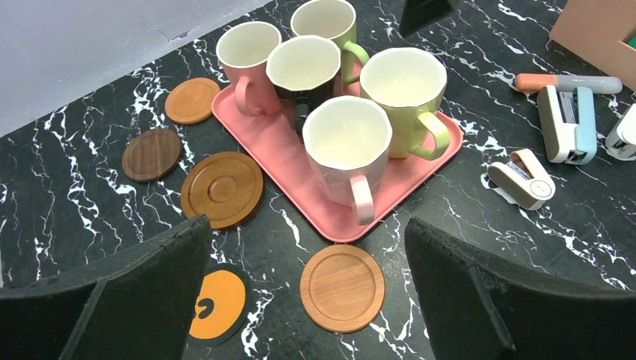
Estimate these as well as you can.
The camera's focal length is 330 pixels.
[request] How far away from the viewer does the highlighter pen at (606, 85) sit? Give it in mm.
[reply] 399 mm.
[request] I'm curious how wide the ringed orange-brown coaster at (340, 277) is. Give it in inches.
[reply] 3.4 in.
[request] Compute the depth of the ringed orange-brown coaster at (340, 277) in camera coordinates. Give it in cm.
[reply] 34.5 cm.
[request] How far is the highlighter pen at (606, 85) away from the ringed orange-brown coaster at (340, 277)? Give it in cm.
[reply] 40.6 cm.
